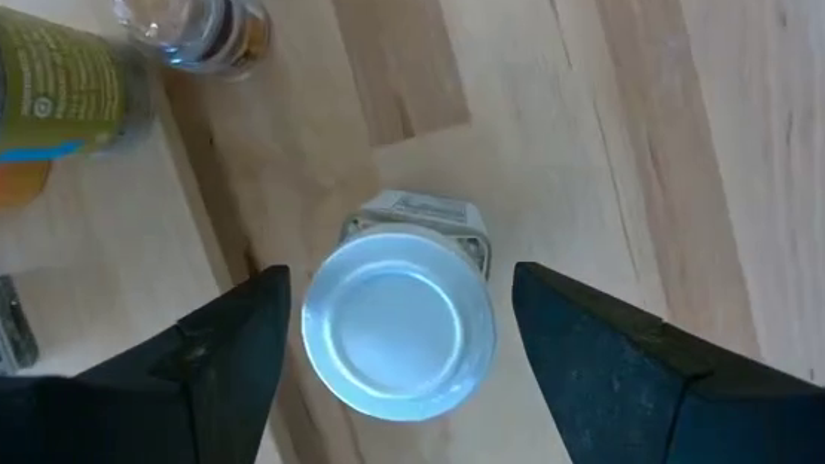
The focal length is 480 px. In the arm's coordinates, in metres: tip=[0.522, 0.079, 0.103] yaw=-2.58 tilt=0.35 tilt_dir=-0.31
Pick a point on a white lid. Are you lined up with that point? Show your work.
White lid: pixel (397, 323)
Going straight down, the gripper lands at: (406, 284)
Offset right in the picture: about -0.001 m
Offset up in the picture: about -0.008 m
Picture right, in the arm's axes = (cos(yaw), sin(yaw)) = (cos(-2.58), sin(-2.58)) = (-0.846, -0.533)
Picture up, in the arm's axes = (-sin(yaw), cos(yaw)) = (0.533, -0.846)
Move = offset right * picture right + offset up * picture up = -0.001 * (-0.846, -0.533) + (-0.008) * (0.533, -0.846) = (-0.003, 0.007) m
New position = tip + move = (0.522, 0.079) + (-0.003, 0.007) = (0.519, 0.086) m
Distance to move = sqrt((-0.003)^2 + 0.007^2) = 0.008 m
Lined up (within 0.02 m)? 0.008 < 0.02, so yes
